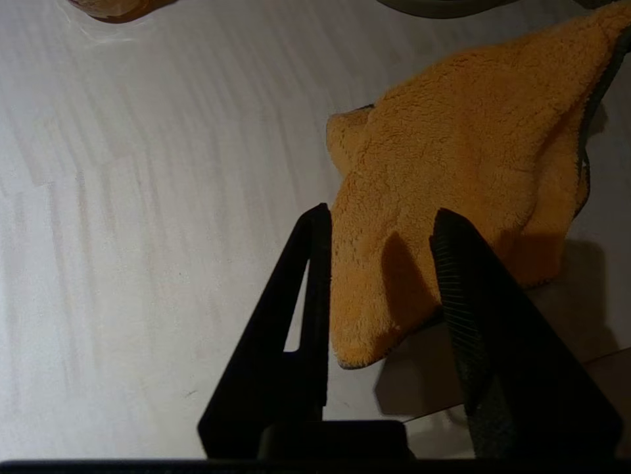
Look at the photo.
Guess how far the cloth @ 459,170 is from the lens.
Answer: 19.5 centimeters.
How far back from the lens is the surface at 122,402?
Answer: 25.9 centimeters.
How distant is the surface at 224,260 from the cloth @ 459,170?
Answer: 14.5 centimeters.
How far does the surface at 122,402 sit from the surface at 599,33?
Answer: 29.8 centimeters.
